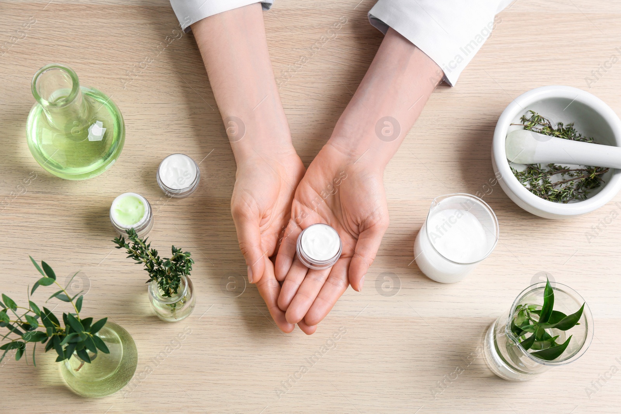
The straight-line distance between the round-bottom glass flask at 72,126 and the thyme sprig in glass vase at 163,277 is 15.8 cm.
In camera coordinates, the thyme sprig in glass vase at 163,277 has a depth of 48.9 cm.
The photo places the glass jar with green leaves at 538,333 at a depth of 49.5 cm.
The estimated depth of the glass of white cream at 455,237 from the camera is 55.1 cm.
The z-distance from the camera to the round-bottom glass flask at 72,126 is 53.0 cm.
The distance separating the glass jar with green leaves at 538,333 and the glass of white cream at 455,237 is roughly 10.7 cm.
